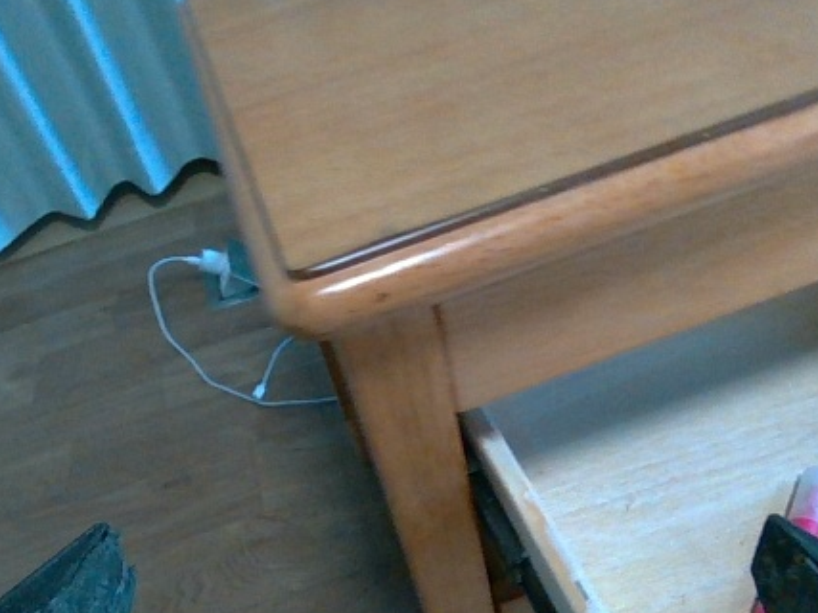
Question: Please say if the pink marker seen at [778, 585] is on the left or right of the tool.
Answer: Right.

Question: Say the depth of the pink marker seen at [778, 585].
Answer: ~9.5 centimetres.

